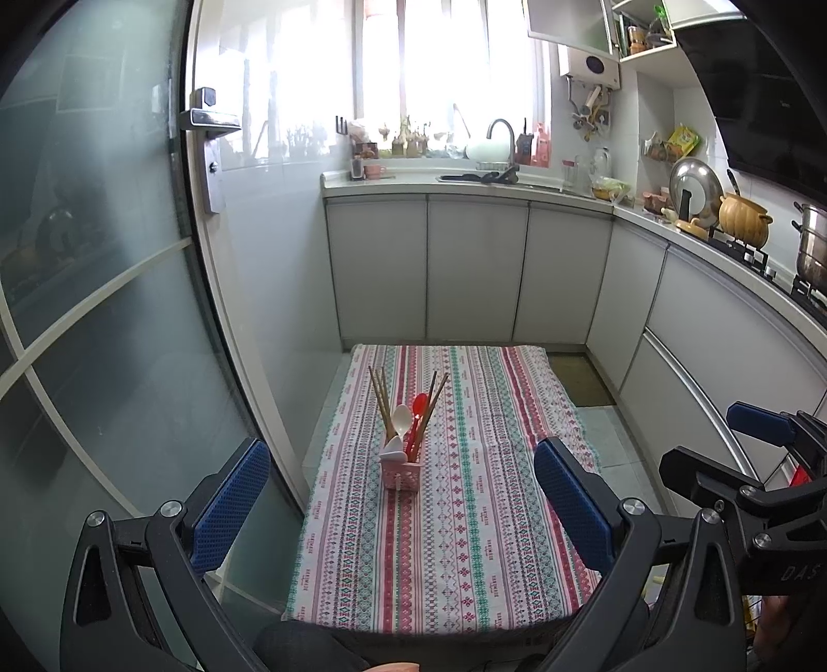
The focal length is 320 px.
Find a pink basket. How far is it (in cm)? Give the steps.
Location: (397, 474)
Endpoints: (381, 475), (420, 477)
Size in pixels = sqrt((420 - 381)^2 + (477 - 475)^2) = 39 px
Physical size: about 7.0 cm
Depth = focal length * physical size / size in pixels = 320 * 7.0 / 39 = 57.4 cm
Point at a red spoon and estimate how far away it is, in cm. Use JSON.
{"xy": [420, 405], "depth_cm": 56.2}
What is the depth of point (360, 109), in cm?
144.5
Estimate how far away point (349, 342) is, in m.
1.521
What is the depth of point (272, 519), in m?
0.532
